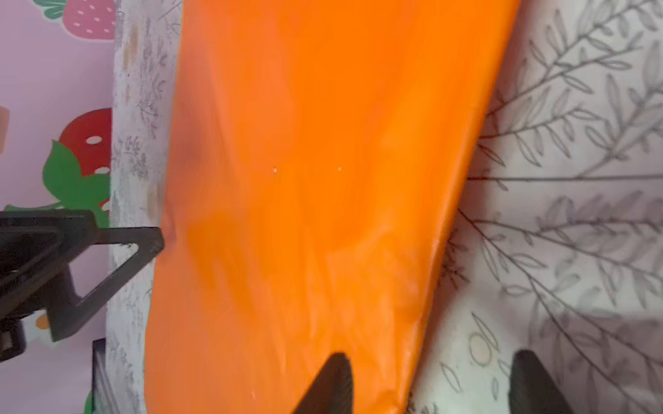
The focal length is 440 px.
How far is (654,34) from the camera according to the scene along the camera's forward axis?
6.6cm

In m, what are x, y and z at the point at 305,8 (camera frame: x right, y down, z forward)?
(-0.009, -0.070, 0.163)

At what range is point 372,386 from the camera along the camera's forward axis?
14.2 cm

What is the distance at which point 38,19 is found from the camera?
0.582 meters

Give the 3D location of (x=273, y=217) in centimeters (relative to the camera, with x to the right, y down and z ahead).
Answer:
(-2.2, 0.3, 19.6)

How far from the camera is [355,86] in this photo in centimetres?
13.7

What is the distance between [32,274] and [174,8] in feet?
0.597

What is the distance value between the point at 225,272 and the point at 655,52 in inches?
8.72

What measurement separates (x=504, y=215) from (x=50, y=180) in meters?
0.646

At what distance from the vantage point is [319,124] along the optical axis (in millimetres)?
159

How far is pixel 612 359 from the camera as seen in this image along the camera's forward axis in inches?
3.19

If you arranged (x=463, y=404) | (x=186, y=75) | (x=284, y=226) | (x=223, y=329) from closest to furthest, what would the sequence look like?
(x=463, y=404)
(x=284, y=226)
(x=223, y=329)
(x=186, y=75)

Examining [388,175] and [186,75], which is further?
[186,75]

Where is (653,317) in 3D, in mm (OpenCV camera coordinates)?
(58, 19, 73)

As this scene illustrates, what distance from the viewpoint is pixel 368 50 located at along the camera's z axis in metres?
0.130

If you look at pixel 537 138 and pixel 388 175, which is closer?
pixel 537 138

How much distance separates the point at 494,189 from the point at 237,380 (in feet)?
0.586

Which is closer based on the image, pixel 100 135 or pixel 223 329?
pixel 223 329

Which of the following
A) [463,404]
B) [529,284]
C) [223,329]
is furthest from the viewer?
[223,329]

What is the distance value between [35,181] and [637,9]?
0.681 metres

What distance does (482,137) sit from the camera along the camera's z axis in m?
0.103

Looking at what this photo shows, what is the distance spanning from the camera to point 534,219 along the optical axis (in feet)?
0.304

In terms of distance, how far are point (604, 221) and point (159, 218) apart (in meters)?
0.356
